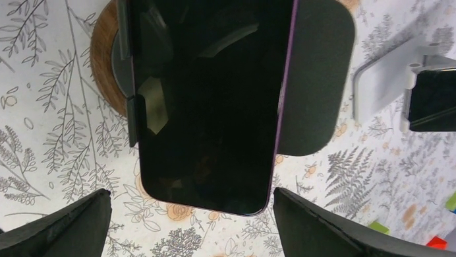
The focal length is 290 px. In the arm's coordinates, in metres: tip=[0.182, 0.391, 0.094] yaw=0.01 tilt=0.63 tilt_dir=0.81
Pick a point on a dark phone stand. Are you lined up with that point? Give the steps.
Dark phone stand: at (321, 53)
Spot straight below the gripper: (188, 190)
Error right in the picture ≈ 0.048 m
Error up in the picture ≈ 0.069 m
Picture right, in the arm's axes = (cos(yaw), sin(yaw)) = (cos(0.01), sin(0.01)) = (1.000, 0.010)
Picture up, in the arm's axes = (-sin(yaw), cos(yaw)) = (-0.010, 1.000)
Move = error right * picture right + error up * picture up = 0.048 * (1.000, 0.010) + 0.069 * (-0.010, 1.000) = (0.047, 0.069) m
Goal = tip + move = (0.182, 0.391) + (0.047, 0.069) = (0.229, 0.460) m
Length of the move = sqrt(0.047^2 + 0.069^2) = 0.083 m
Lined up (within 0.02 m)? 0.083 >= 0.02, so no
